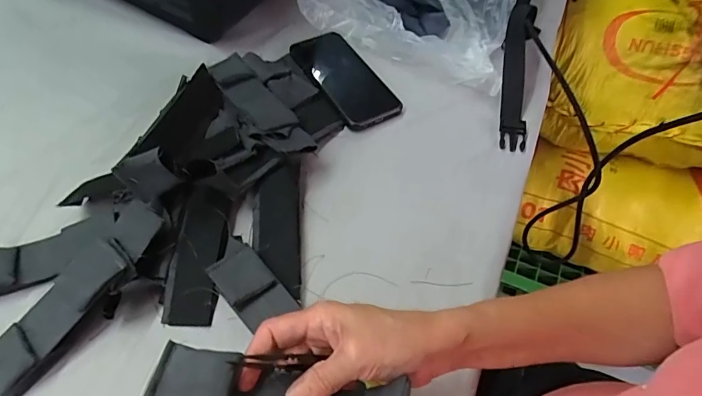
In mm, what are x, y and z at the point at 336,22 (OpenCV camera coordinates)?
(-20, -238, 611)

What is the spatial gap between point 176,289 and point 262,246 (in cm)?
8.8

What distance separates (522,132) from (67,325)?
50.7cm

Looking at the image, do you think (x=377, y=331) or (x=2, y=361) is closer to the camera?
(x=377, y=331)

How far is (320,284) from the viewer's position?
0.431 m

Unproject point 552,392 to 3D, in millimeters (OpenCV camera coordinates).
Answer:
(180, 174, 403)

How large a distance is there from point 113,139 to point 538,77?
52.6 cm

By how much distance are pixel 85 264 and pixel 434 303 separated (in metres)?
0.323

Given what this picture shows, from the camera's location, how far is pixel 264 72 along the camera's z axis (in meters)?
0.549

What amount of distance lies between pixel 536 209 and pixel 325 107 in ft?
2.046

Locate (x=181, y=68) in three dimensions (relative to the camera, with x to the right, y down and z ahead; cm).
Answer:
(-22.0, -16.8, 57.8)

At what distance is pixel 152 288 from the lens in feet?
1.340

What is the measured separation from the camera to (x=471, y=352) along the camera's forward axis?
0.316 metres

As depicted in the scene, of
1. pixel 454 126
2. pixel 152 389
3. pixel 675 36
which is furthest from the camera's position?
pixel 675 36

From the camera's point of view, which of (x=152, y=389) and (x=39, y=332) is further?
(x=39, y=332)

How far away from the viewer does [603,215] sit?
91.9cm

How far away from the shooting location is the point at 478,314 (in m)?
0.316

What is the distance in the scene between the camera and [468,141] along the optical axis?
1.768 ft

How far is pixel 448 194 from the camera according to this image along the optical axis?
50.9 cm

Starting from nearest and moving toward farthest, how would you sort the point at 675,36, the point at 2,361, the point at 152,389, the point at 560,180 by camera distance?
the point at 152,389
the point at 2,361
the point at 675,36
the point at 560,180

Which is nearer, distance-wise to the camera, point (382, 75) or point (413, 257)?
point (413, 257)

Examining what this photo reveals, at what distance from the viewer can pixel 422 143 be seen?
536 mm

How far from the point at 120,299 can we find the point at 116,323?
35mm
